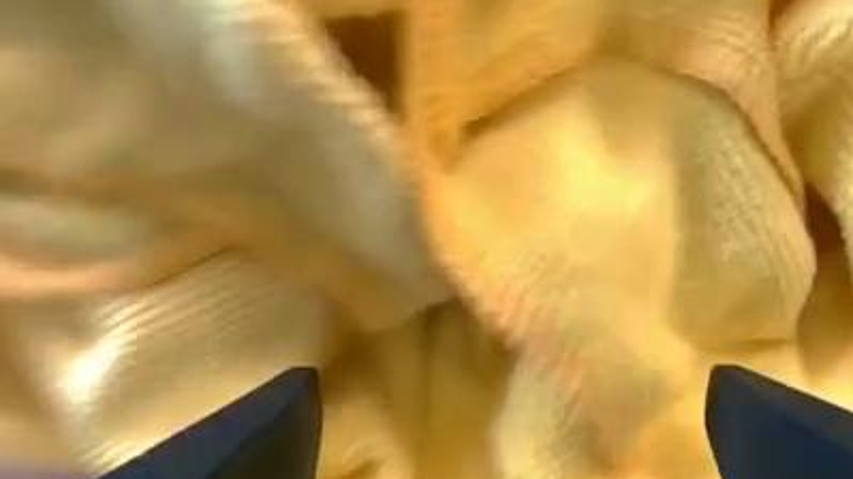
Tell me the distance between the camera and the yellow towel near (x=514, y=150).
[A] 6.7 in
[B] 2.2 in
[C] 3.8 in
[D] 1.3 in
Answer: [C]
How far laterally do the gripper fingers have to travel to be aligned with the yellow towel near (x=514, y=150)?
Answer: 0.1 in left
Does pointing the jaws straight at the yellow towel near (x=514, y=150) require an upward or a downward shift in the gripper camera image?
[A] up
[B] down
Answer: [A]
